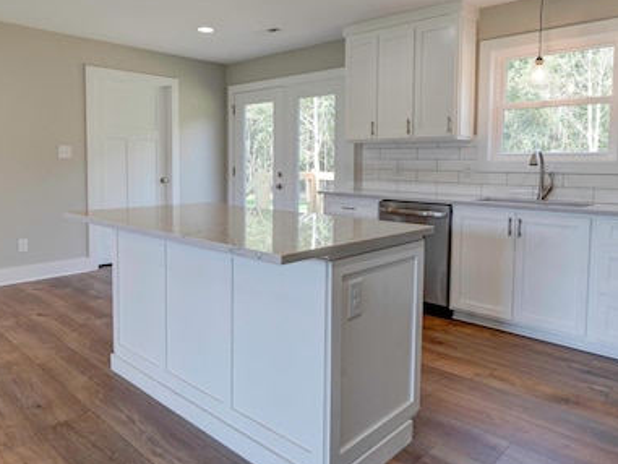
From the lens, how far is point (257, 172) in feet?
19.0

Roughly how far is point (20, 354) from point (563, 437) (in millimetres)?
2964

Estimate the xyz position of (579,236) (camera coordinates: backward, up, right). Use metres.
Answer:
(-2.96, -0.01, 1.67)

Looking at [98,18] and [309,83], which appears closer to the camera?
[98,18]

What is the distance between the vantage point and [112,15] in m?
3.86

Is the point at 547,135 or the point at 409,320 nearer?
the point at 409,320

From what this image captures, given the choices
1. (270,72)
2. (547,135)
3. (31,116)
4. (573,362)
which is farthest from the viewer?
(270,72)

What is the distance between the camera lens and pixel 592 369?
2828 mm

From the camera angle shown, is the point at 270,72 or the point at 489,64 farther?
the point at 270,72

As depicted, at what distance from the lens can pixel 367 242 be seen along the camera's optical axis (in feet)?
5.48

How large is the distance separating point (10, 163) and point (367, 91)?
3335mm

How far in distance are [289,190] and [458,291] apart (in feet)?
8.10

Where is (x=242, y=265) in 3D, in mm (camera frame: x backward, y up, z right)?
(-1895, -125, -266)

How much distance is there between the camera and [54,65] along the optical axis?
4.44m

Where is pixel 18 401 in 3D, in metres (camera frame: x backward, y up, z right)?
(-2.39, -0.83, -1.43)

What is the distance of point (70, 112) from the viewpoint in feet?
15.1

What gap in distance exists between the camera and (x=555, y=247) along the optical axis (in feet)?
10.0

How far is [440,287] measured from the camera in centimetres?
363

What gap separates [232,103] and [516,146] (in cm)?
359

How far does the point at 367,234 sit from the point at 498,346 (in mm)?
1826

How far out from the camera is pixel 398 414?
2.02 metres

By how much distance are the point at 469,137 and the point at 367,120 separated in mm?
886

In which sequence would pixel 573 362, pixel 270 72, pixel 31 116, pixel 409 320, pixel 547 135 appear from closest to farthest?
1. pixel 409 320
2. pixel 573 362
3. pixel 547 135
4. pixel 31 116
5. pixel 270 72
